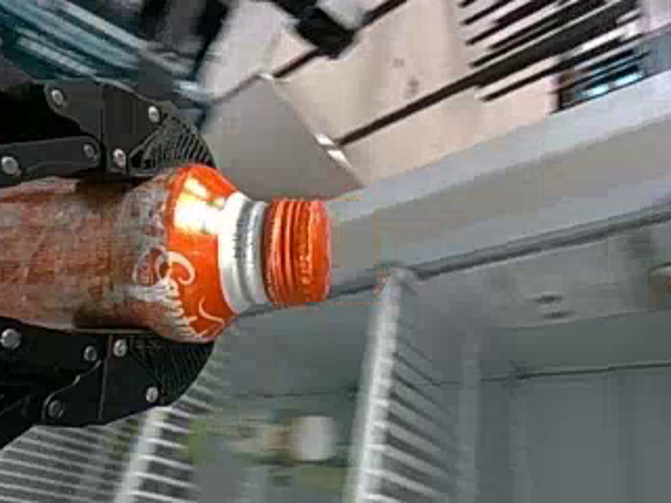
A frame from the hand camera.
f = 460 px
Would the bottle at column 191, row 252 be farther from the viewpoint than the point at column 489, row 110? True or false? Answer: false
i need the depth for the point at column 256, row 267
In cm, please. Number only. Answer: 13.5
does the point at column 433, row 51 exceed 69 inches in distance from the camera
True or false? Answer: true
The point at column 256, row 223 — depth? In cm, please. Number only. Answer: 13.6
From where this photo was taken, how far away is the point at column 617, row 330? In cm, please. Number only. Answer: 46.2
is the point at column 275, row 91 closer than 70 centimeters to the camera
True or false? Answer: false
